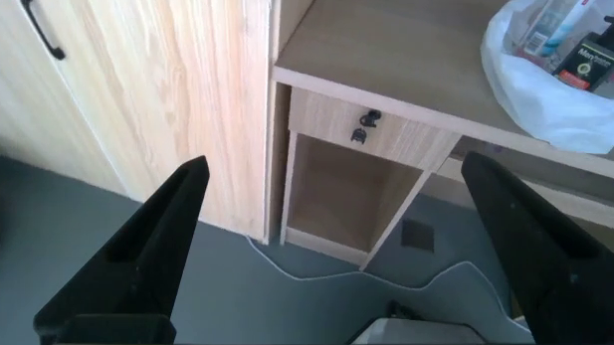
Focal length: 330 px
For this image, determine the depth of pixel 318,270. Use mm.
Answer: 1036 mm
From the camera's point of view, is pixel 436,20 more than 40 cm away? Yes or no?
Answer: yes
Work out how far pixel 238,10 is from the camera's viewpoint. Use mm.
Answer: 477 mm
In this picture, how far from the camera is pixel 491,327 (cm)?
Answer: 101.1 cm
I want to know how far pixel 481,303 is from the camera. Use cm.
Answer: 104.7 cm
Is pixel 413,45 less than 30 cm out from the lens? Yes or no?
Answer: no
